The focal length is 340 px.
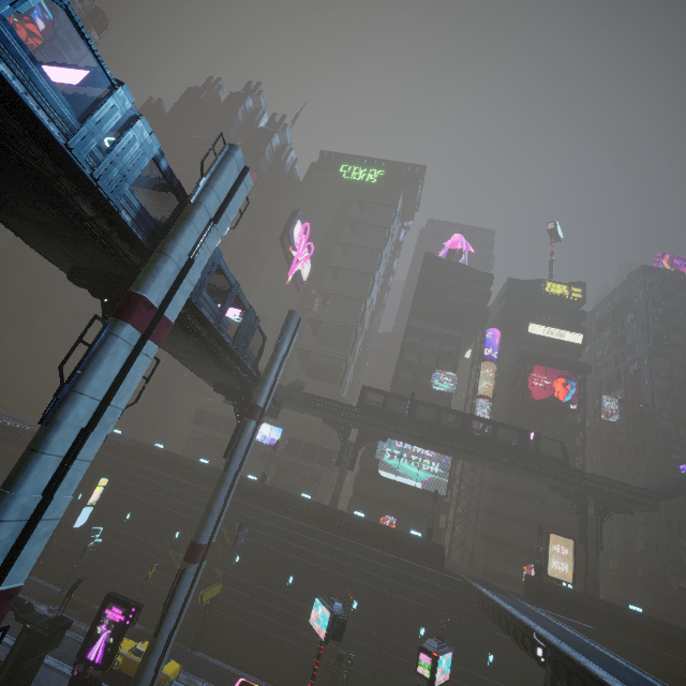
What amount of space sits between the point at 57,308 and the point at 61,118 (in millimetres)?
71173

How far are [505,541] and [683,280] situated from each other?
5085 cm

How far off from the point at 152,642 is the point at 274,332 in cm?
4511

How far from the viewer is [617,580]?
138 ft

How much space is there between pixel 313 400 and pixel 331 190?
53.1m

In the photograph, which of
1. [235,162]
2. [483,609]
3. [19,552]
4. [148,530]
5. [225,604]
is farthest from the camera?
[148,530]

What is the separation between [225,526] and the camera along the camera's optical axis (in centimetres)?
3375

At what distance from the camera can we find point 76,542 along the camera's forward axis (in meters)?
33.9

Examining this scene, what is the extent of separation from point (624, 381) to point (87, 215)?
65465mm

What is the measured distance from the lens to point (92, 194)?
34.0ft

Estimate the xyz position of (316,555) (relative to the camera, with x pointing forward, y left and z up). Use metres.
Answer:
(32.22, 2.47, -19.99)

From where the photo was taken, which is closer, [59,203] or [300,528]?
[59,203]

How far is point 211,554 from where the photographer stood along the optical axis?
33.0m

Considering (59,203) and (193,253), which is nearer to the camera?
(59,203)

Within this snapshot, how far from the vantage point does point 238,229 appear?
7131cm

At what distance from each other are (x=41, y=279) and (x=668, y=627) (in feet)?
320

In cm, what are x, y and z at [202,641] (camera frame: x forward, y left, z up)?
(3014, 1239, -2623)

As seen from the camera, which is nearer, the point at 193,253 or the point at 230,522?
the point at 193,253

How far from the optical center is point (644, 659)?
91.1 ft

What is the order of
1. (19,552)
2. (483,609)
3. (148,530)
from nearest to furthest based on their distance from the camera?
(19,552), (483,609), (148,530)

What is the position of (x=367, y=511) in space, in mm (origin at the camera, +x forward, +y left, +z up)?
(43156, -3034, -21241)

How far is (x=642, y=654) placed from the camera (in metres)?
27.9

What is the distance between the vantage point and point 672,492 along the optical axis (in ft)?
110
